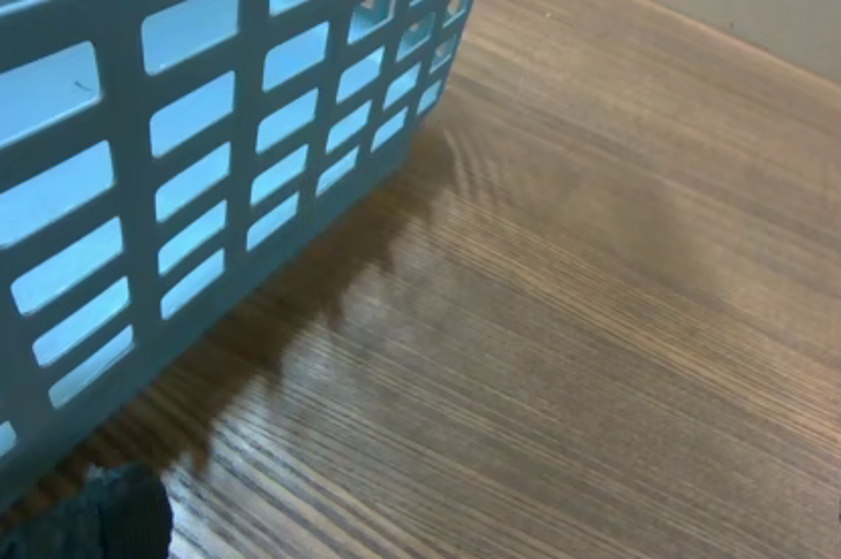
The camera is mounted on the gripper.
Query: Give me the in-plane correction for aiming the gripper at the basket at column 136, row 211. Report lengths in inches. No need to be exact.
Result: left by 3 inches / up by 1 inch
Query: What is the depth value of the basket, in inches? No need to be exact.
Result: about 6 inches
